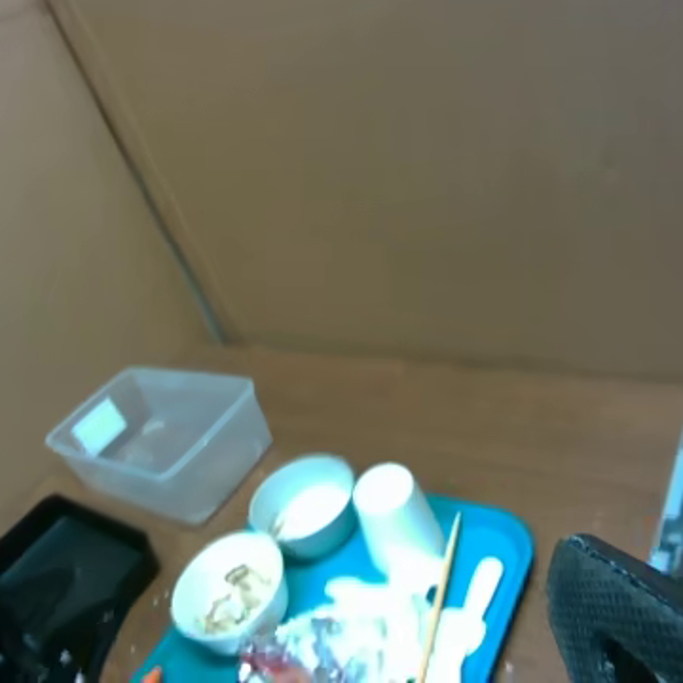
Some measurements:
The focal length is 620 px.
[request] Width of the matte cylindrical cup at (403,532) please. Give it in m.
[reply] roughly 0.067 m
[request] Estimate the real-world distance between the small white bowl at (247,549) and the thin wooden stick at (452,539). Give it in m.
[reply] roughly 0.211 m
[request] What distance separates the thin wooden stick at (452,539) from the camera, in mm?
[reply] roughly 567 mm
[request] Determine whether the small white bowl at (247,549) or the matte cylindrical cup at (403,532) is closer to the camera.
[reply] the matte cylindrical cup
